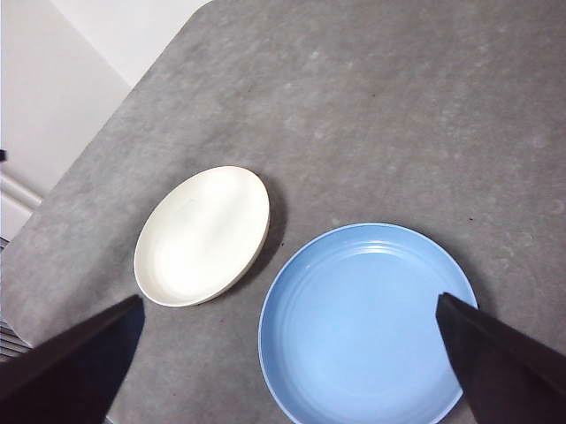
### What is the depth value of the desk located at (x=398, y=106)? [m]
approximately 0.51 metres

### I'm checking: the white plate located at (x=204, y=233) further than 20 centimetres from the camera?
yes

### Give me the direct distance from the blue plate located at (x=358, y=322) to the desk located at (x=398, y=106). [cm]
approximately 28 centimetres

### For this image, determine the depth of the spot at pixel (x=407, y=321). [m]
approximately 0.36 metres

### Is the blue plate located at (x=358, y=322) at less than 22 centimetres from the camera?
no

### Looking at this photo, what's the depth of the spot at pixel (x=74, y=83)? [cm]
approximately 135 centimetres

